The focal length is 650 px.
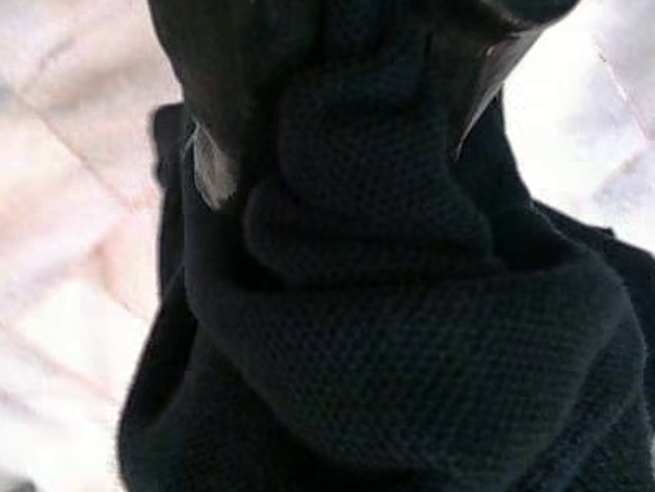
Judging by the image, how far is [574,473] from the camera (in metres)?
0.067

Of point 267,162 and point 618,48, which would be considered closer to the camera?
point 267,162

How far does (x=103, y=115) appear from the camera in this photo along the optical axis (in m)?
0.778

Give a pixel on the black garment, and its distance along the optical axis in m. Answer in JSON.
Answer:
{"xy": [404, 389], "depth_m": 0.056}

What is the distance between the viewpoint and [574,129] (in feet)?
2.726

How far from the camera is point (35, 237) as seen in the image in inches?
32.39

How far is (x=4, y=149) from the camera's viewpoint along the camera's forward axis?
78.0 cm

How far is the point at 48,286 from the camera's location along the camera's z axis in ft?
2.781

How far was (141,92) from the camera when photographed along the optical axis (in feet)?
2.540

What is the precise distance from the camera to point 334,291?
0.059m

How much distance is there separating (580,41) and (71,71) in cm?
61.4

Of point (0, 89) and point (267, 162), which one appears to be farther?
point (0, 89)

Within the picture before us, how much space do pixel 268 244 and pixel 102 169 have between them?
79.7 cm

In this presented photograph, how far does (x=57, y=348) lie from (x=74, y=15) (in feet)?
1.460

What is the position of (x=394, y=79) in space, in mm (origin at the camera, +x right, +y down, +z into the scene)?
(6, -15, 58)

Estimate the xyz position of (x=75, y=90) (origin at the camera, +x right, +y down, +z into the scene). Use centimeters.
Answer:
(-30.4, -18.8, 76.5)

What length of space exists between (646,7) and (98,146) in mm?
683

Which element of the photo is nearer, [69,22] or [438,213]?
[438,213]
